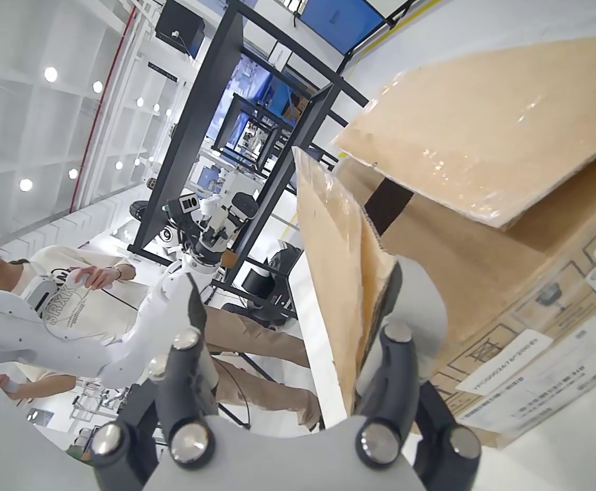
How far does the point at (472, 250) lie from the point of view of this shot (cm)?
The point at (472, 250) has a depth from the camera of 13.6cm.
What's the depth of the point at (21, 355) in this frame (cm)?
The z-distance from the camera to the point at (21, 355) is 45.4cm.
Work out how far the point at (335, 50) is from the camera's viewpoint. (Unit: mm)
The distance between the lens and the point at (335, 50) is 3299mm.
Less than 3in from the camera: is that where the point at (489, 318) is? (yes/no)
No
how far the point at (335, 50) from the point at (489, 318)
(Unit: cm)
The vector from the point at (335, 50) to the point at (489, 318) has a length of 410.4cm.
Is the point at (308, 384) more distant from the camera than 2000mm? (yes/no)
No
